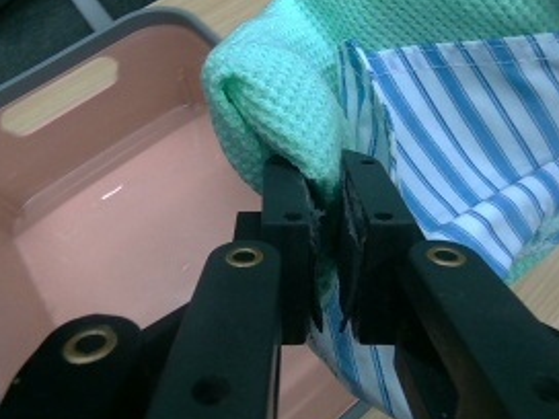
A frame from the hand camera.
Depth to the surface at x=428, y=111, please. Approx. 4.7 in.
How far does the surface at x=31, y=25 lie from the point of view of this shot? Approx. 60.2 in.
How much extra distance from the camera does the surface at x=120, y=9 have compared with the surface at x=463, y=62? Approx. 54.8 in.
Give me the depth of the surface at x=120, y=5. Approx. 59.9 in.
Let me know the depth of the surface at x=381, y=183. Approx. 3.6 in.
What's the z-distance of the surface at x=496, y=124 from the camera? Approx. 4.5 in.
